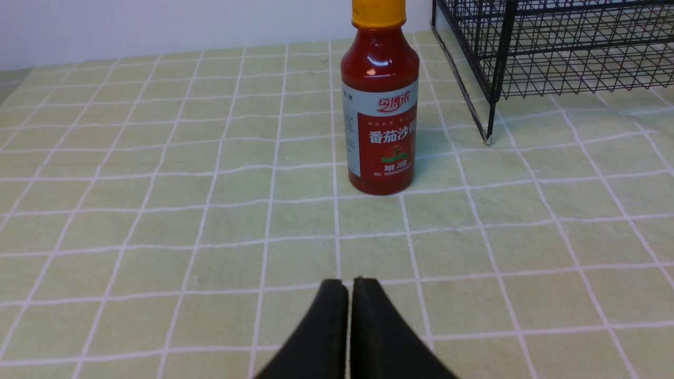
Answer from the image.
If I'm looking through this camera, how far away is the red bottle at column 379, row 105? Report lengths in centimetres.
30.3 cm

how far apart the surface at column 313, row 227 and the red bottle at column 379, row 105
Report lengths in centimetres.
9.6 cm

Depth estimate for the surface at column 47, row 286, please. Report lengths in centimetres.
30.7 cm

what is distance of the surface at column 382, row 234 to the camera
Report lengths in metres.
0.322 m

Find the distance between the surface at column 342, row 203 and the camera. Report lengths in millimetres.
347 mm

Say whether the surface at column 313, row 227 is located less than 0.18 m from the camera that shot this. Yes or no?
no

